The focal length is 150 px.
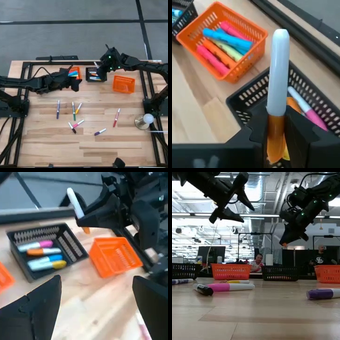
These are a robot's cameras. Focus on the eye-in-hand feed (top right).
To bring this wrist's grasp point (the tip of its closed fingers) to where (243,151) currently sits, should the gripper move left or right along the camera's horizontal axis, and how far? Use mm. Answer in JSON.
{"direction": "left", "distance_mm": 17}

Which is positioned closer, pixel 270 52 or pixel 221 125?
pixel 221 125

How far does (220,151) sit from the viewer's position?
0.117ft

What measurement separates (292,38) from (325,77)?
10.4cm

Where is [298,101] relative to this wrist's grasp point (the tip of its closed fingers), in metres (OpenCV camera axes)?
(0.053, 0.010, 0.128)

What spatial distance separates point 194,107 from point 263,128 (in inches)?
9.99

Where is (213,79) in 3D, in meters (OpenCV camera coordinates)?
(-0.085, -0.010, 0.307)

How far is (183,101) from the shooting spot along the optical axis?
304 mm

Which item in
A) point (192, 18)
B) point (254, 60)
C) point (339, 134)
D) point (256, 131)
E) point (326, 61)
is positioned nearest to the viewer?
point (256, 131)

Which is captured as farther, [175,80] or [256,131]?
[175,80]

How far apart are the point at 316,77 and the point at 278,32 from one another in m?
0.20

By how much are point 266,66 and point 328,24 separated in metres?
1.26

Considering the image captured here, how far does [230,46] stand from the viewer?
0.30 meters

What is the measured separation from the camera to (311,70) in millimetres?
264

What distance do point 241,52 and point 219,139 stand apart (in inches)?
6.33

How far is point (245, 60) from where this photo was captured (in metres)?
0.25

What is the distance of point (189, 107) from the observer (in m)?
0.29

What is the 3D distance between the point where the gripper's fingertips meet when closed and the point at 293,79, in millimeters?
140

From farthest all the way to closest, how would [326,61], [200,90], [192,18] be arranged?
[192,18] → [200,90] → [326,61]

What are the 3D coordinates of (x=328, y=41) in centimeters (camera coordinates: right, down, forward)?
(13.2, -7.7, 27.1)

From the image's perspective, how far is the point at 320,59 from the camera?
0.874 feet

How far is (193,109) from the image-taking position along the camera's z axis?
0.956ft

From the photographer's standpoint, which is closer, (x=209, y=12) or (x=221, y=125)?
(x=221, y=125)

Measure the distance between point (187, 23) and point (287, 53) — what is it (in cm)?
34.6

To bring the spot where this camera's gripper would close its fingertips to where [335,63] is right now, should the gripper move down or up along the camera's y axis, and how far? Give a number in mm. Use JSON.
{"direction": "up", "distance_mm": 53}

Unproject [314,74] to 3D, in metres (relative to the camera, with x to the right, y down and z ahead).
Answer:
(0.101, -0.017, 0.260)

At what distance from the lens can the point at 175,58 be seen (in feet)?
1.17
